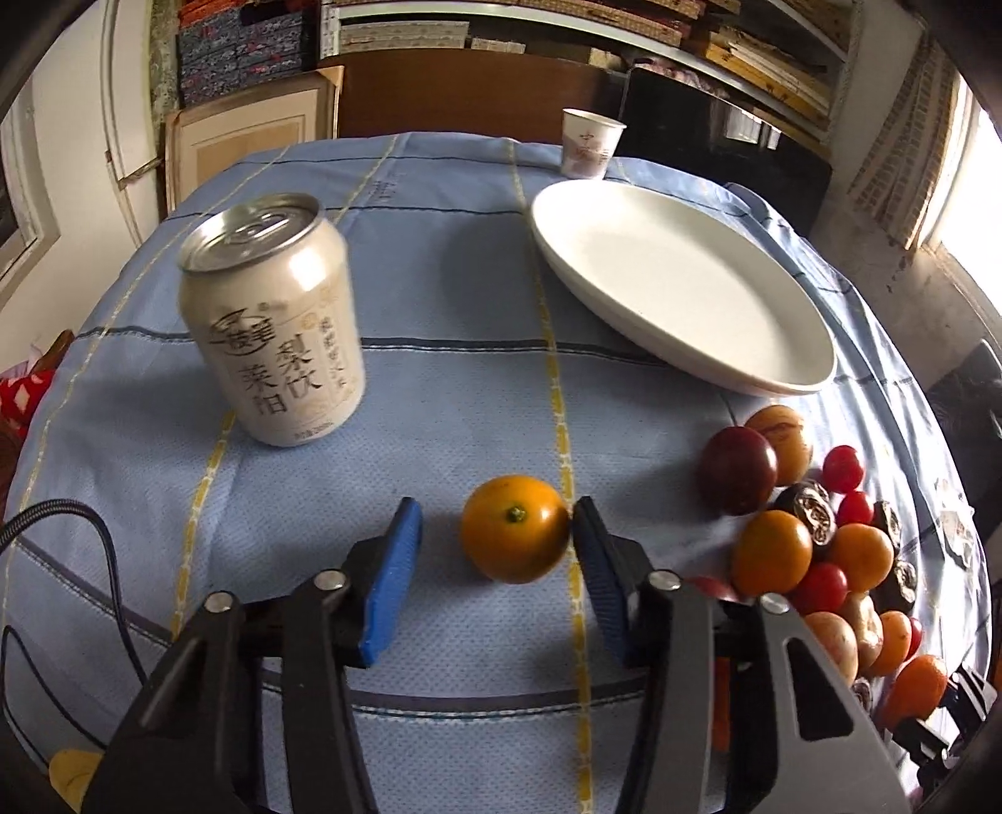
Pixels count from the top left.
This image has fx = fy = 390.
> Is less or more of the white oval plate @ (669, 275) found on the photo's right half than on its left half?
More
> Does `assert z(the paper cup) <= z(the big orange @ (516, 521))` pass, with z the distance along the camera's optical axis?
No
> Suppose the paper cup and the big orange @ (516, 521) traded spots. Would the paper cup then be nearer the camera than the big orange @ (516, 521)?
Yes
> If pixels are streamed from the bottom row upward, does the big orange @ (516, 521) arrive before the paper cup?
Yes
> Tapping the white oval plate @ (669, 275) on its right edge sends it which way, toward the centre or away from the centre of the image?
Toward the centre
